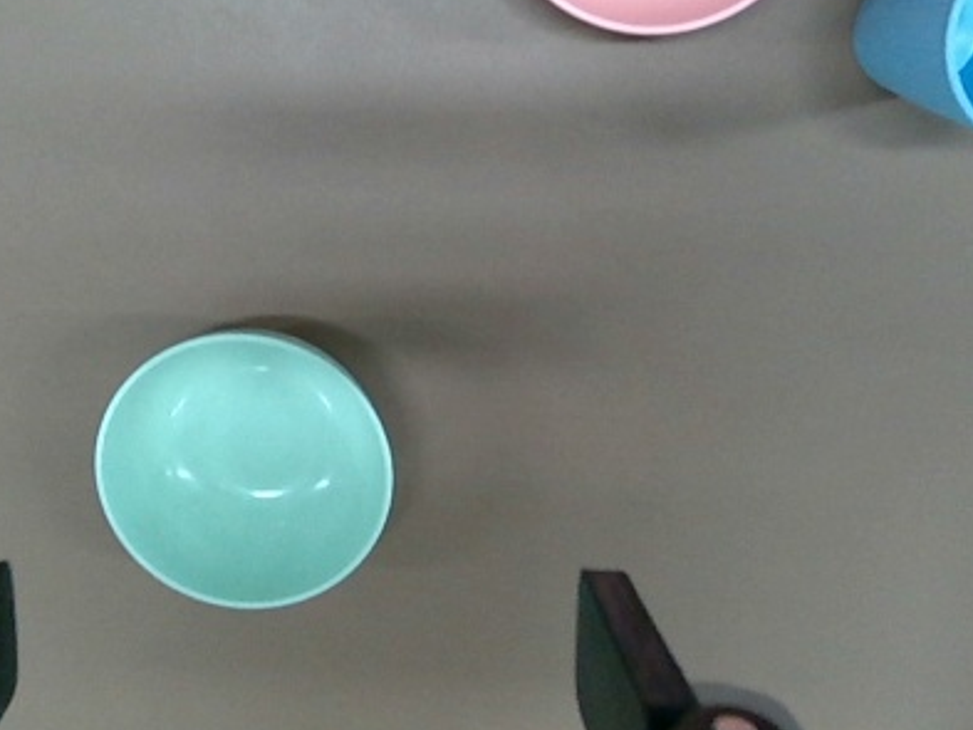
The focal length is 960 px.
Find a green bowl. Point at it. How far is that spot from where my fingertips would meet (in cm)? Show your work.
Where the fingertips would meet: pixel (304, 590), depth ≈ 16.4 cm
Green bowl: pixel (243, 466), depth ≈ 47.8 cm
Forward = object depth - fingertip depth = 47.8 - 16.4 = 31.4 cm
Right of the fingertips ≈ -5.1 cm
Down from the fingertips ≈ 5.3 cm
Total distance = √(forward² + right² + down²) = √(31.4² + (-5.1)² + 5.3²) = 32.2 cm
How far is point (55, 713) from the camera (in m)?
0.529
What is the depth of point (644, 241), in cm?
44.9
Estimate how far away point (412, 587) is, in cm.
49.9
